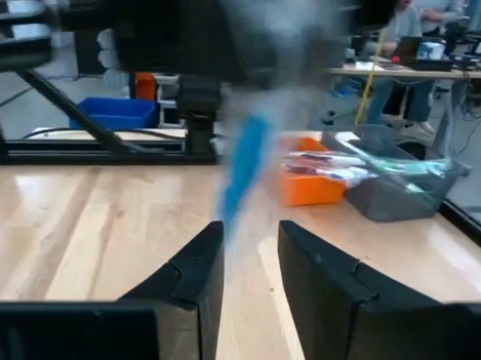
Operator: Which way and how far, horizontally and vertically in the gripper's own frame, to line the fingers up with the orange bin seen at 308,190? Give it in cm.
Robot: right 12.3 centimeters / down 13.4 centimeters
